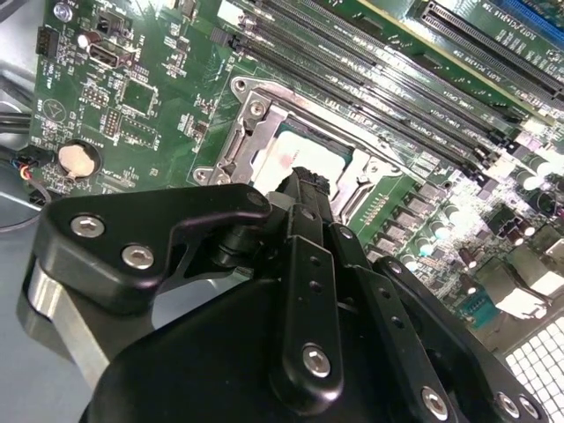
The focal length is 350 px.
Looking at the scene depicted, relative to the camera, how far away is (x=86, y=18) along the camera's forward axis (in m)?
0.163

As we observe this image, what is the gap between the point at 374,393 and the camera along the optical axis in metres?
0.070

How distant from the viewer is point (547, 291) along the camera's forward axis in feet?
0.640

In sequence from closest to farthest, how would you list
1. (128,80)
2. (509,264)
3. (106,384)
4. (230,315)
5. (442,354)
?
(106,384), (230,315), (442,354), (128,80), (509,264)

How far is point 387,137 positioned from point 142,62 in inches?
5.11

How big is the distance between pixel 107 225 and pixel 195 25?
0.416 feet

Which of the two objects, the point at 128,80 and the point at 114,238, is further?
the point at 128,80

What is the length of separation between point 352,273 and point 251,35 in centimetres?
11.9

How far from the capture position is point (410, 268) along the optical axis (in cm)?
21.7

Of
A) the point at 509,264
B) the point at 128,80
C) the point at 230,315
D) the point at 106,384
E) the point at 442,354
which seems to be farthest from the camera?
the point at 509,264

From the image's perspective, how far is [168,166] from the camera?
20.0 cm

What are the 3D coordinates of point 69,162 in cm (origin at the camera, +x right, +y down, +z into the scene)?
(-11.9, -2.7, 19.5)

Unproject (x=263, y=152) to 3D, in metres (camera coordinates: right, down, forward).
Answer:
(-0.009, -0.030, 0.185)

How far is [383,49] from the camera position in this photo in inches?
6.34

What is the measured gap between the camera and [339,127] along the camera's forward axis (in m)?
0.180

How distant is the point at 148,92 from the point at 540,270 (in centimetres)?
23.4

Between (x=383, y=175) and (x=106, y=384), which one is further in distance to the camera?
(x=383, y=175)

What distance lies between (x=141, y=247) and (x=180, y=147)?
13.2 cm

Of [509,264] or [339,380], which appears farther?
[509,264]

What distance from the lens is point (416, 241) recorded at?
0.708 feet

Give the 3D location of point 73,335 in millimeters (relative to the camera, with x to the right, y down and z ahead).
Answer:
(-40, 24, 67)

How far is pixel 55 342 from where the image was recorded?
7.6 cm
